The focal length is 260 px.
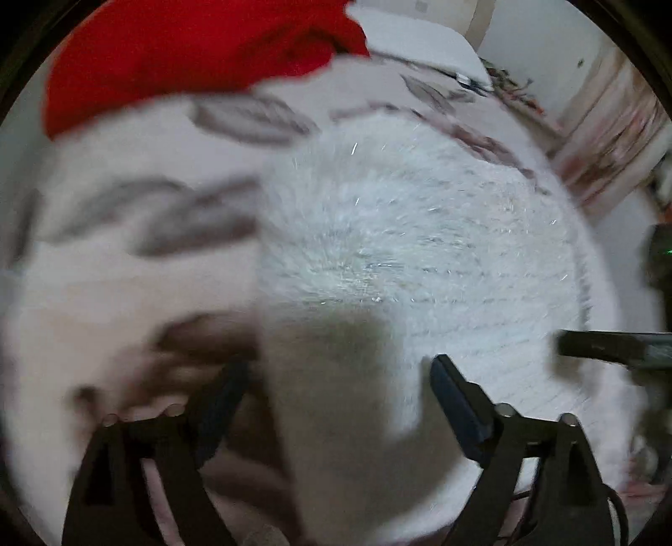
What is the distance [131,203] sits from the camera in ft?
0.625

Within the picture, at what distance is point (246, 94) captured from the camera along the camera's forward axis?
0.902 ft

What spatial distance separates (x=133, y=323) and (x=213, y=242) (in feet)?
0.311

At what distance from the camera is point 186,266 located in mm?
180

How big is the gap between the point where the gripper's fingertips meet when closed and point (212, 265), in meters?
0.120

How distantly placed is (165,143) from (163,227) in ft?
0.444

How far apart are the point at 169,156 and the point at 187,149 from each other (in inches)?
0.88

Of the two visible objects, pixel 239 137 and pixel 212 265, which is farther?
pixel 239 137

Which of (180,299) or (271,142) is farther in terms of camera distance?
(271,142)

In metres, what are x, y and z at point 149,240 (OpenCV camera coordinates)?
(-0.165, -0.040, 0.182)

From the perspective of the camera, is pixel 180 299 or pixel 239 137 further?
pixel 239 137

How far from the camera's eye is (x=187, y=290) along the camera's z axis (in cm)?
17.3

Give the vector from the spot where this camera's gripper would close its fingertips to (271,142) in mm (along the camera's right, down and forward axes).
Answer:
(-69, -185, 106)

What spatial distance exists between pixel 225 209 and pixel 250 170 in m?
0.049

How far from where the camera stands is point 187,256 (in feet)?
0.598

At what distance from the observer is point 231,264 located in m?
0.184

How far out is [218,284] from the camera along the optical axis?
0.178 meters

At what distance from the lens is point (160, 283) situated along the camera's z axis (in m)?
0.172

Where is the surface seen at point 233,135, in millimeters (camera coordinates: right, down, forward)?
(-116, -167, 237)

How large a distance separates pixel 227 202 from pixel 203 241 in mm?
40

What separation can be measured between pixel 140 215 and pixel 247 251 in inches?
4.95

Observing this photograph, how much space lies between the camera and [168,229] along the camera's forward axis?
0.188 m

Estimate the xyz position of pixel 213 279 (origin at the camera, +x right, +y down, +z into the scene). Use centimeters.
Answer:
(-9.3, -0.4, 17.9)
